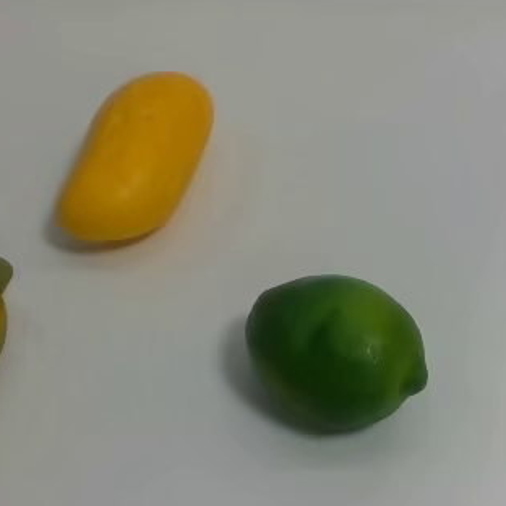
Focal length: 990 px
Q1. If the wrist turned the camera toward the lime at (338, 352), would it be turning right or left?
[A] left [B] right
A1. [B] right

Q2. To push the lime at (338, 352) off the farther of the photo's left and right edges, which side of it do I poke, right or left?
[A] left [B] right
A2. [B] right

